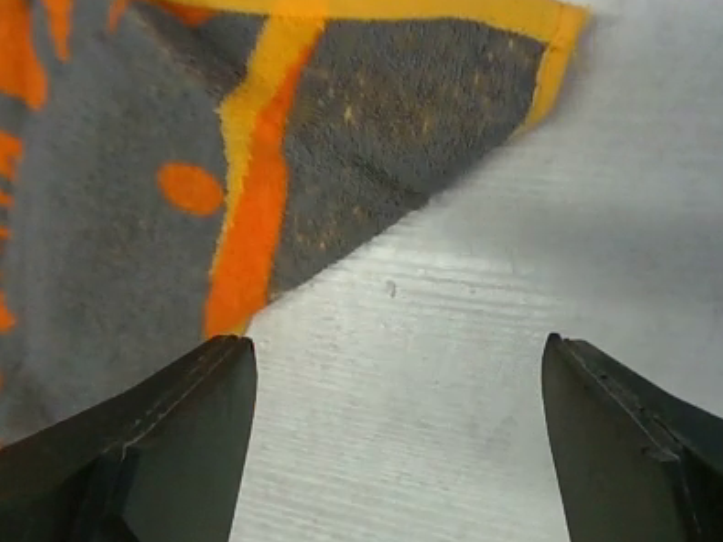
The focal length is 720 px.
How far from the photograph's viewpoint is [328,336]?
0.238 m

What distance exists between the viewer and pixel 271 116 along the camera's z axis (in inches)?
7.57

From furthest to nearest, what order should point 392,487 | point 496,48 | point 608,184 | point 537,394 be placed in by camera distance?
point 392,487
point 537,394
point 608,184
point 496,48

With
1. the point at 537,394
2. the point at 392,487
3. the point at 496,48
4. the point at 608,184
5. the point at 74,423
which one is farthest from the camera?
the point at 392,487

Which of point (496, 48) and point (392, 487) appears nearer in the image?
point (496, 48)

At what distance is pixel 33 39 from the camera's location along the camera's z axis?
0.218 meters

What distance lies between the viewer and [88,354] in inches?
9.76

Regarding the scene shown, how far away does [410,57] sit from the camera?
0.183m

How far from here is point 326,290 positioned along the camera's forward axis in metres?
0.233

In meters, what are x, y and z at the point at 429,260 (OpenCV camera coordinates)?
(0.021, -0.003, 0.219)

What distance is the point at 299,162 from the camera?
0.645 ft

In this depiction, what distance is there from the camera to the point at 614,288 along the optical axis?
0.204 m

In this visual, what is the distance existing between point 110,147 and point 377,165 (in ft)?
0.273

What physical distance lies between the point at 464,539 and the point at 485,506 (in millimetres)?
16

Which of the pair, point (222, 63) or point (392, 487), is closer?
point (222, 63)

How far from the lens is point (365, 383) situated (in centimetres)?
23.9

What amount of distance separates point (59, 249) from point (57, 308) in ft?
0.067

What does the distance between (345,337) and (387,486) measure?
55mm

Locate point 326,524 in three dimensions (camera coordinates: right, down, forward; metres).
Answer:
(-0.012, 0.091, 0.261)

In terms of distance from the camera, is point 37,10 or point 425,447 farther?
point 425,447

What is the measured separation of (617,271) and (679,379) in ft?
0.122

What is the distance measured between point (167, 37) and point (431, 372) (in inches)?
4.95

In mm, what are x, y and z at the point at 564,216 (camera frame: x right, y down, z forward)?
(58, -15, 202)
